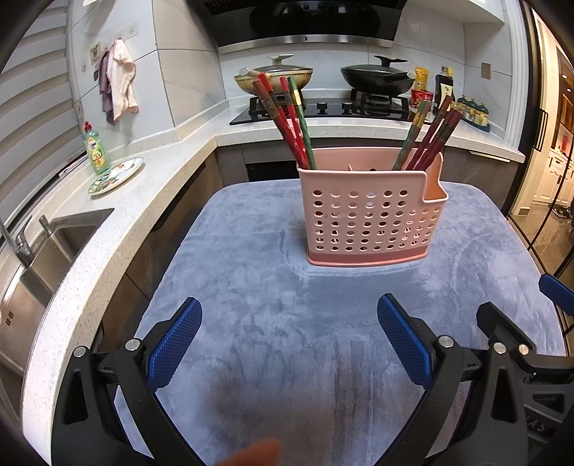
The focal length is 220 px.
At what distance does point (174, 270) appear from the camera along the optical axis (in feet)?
1.063

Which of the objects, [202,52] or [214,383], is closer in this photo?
[214,383]

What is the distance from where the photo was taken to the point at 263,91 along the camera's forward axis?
163 mm

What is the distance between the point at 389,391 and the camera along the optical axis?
164mm

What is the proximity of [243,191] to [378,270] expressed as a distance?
0.329 meters

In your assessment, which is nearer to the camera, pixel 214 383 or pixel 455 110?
pixel 455 110

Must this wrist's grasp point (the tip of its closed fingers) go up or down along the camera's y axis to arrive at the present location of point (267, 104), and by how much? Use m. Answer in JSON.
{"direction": "up", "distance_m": 0.147}

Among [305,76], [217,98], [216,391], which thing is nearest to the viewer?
[216,391]

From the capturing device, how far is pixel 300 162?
212 millimetres

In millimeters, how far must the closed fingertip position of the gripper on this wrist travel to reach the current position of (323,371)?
133

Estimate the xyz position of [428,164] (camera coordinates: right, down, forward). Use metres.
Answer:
(0.146, -0.071, 0.188)

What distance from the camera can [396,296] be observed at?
0.810ft

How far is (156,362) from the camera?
0.061m

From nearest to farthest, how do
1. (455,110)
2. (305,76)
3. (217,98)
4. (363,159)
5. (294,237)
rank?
(455,110), (363,159), (294,237), (305,76), (217,98)

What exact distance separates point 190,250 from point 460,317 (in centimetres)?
42.3

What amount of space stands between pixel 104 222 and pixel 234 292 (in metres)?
0.318

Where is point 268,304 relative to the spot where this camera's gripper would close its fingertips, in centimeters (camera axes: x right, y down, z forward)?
(-2.4, 5.5, 13.5)

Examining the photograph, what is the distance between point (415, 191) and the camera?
20.8cm

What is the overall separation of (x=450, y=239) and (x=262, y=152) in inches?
23.22

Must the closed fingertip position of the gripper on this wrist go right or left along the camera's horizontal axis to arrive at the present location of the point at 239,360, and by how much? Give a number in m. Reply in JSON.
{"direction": "left", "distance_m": 0.054}

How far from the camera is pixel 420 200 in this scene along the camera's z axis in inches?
8.46

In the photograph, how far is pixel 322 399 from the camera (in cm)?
17.2

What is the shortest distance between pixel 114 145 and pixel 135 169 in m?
0.381

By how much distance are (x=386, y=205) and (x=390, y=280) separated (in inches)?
4.16

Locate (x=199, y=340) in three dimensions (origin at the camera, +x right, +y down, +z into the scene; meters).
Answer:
(-0.109, 0.133, 0.233)

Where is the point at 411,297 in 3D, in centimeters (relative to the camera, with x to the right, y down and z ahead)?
(15.8, 8.3, 24.2)
